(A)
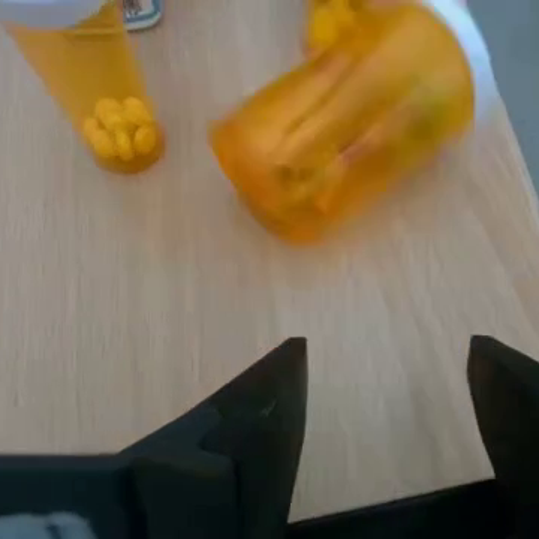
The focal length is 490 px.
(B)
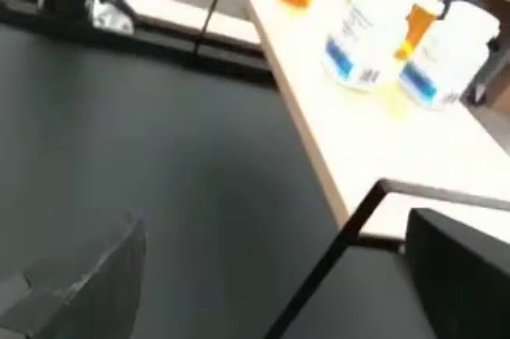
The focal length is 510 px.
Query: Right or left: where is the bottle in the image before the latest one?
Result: left
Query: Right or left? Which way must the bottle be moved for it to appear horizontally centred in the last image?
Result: left
